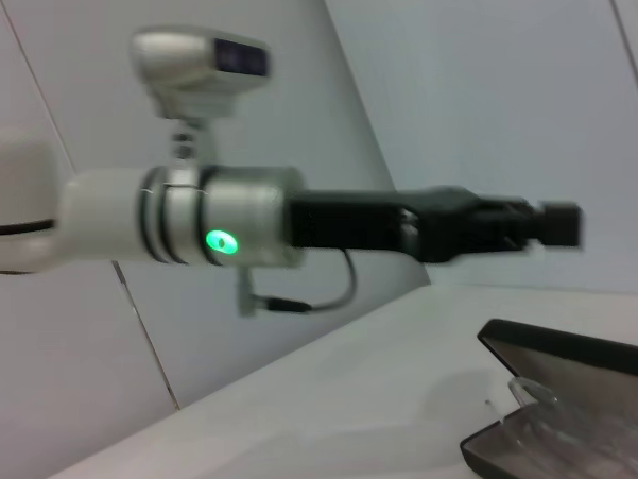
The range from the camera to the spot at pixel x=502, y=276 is 29.4 inches.
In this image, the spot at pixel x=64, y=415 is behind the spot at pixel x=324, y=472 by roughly 11.1 inches.
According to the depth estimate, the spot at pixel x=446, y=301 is 30.8 inches from the camera.
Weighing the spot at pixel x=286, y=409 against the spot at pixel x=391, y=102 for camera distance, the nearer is the spot at pixel x=286, y=409.
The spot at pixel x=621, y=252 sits 22.9 inches from the camera.
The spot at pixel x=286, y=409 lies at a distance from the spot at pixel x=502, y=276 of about 12.0 inches.
